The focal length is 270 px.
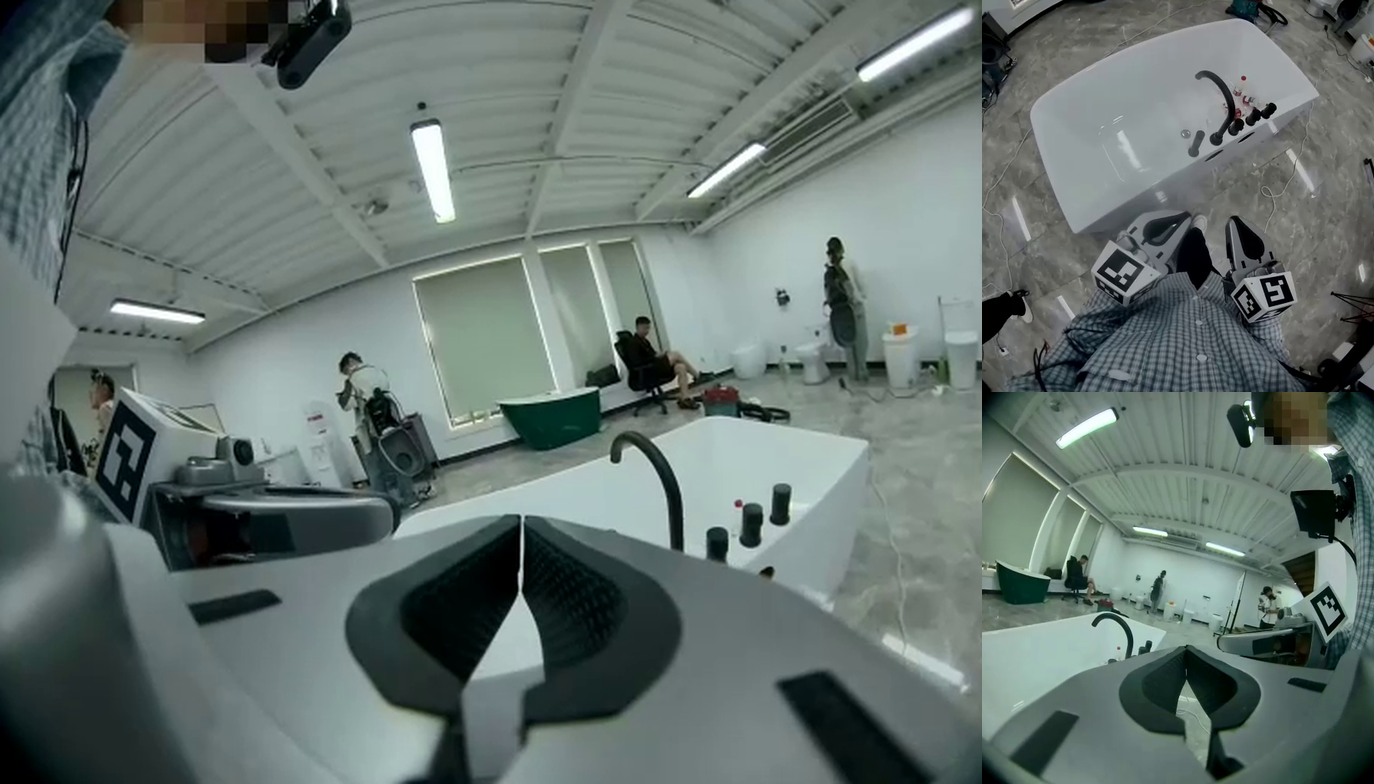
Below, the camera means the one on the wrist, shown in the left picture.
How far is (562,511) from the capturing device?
1.06m

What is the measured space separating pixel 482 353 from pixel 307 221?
257.9 cm

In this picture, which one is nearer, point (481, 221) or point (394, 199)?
point (394, 199)

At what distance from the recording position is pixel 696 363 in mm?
3734

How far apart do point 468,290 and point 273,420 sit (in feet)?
11.32

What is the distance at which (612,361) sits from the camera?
3.83m

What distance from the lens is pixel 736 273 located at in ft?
10.39

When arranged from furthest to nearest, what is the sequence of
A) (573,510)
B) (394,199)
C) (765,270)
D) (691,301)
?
(691,301)
(765,270)
(394,199)
(573,510)

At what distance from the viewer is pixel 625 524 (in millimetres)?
1032

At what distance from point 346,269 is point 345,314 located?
0.62 meters

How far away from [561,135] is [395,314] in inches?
112.88

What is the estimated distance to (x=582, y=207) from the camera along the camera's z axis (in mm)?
3176

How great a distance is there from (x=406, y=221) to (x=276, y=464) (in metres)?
3.43

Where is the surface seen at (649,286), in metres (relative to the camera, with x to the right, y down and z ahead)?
(2.511, -1.684, 3.746)

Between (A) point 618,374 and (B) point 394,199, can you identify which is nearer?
(B) point 394,199

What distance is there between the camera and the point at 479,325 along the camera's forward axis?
145.94 inches

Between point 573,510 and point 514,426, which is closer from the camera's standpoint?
point 573,510

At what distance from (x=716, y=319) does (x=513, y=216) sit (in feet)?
12.36

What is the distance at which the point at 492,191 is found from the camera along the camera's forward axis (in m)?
2.52

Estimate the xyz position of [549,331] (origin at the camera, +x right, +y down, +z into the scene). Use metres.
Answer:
(0.826, -0.873, 3.729)

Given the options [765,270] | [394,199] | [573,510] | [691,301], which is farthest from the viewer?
[691,301]

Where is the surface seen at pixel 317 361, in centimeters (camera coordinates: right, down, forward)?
(-244.8, -41.4, 356.1)

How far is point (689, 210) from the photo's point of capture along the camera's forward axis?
3270 millimetres
